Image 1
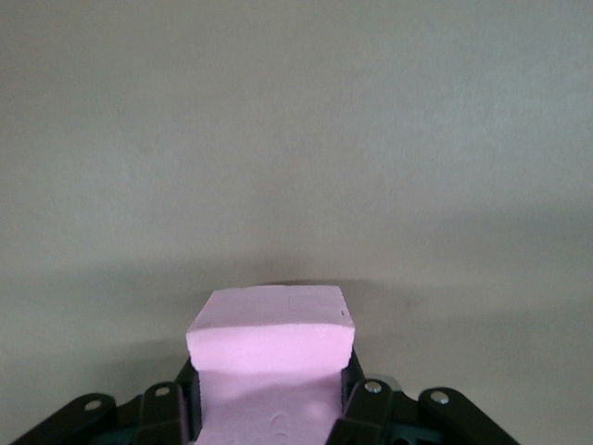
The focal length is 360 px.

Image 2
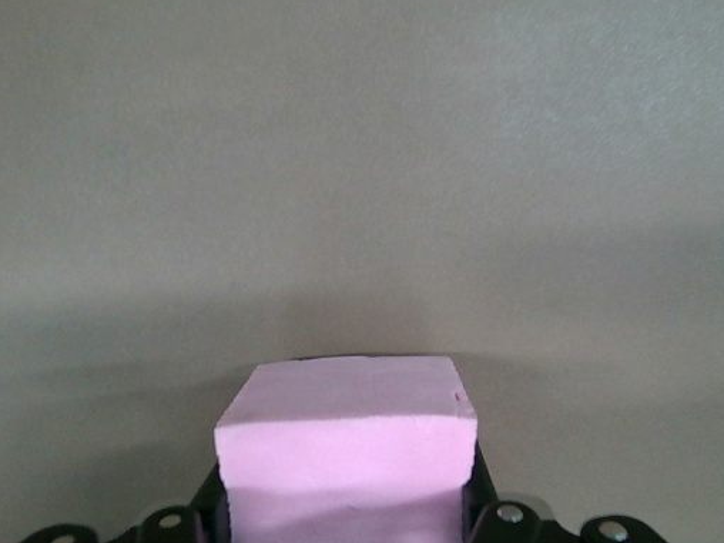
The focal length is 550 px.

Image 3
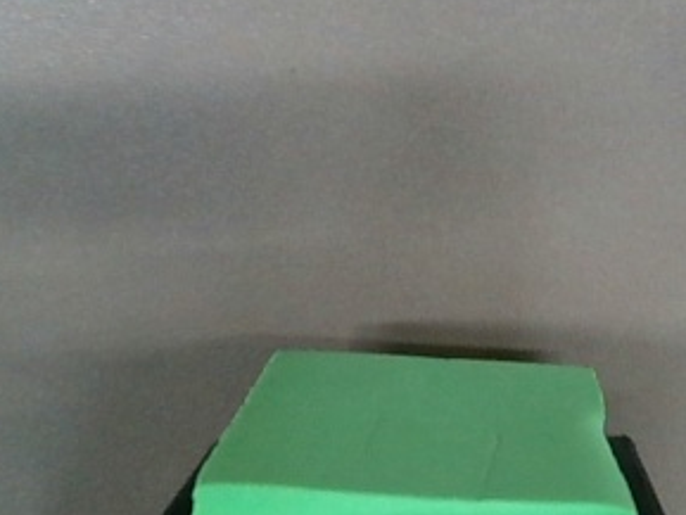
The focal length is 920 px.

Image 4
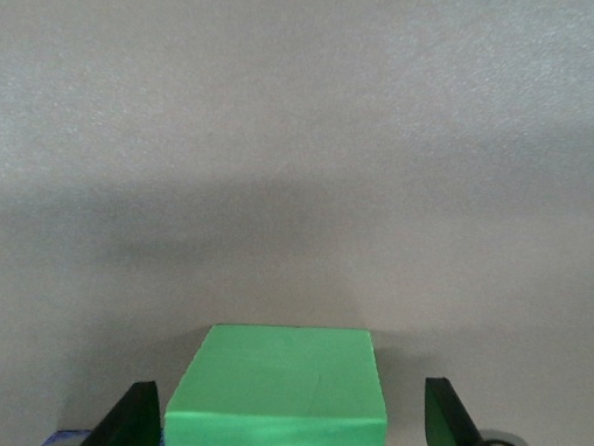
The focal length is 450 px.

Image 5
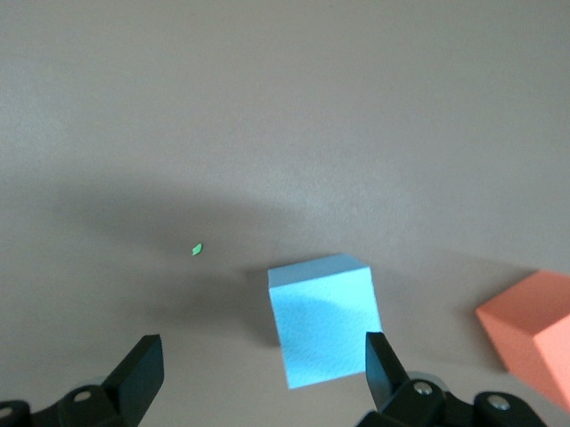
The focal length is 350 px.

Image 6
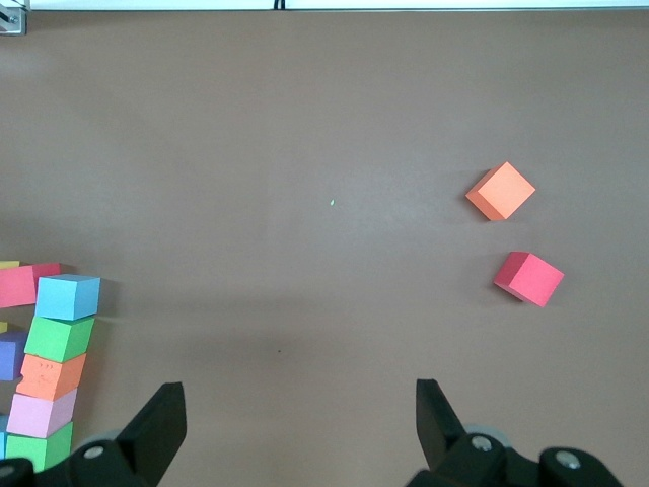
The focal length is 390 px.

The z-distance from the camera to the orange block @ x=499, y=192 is 57.7 cm.
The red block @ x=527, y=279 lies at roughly 58.1 cm from the camera.
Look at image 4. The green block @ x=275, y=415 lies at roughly 11.4 cm from the camera.
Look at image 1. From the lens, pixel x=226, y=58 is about 20.2 cm away.
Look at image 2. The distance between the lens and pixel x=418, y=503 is 12.8 cm.
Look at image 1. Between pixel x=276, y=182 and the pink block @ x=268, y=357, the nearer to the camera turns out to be the pink block @ x=268, y=357.
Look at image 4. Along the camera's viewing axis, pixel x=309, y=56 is 15.7 cm out.
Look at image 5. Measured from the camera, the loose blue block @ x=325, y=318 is 19.6 cm away.
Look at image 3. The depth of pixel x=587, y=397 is 14.8 cm.
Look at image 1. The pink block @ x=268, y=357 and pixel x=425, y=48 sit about 17.9 cm from each other.
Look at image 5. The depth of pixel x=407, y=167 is 25.6 cm.
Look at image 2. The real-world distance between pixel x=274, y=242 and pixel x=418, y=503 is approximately 9.7 cm.
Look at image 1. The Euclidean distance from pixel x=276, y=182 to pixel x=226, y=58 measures 7.5 cm.
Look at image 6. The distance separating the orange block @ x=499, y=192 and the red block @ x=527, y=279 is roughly 13.7 cm.
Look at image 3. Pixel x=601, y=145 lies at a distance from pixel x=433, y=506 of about 8.9 cm.
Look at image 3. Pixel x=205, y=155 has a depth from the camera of 19.4 cm.
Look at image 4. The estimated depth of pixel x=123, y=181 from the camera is 16.9 cm.
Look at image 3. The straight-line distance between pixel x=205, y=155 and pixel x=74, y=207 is 3.1 cm.
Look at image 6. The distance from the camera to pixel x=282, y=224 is 64.2 cm.
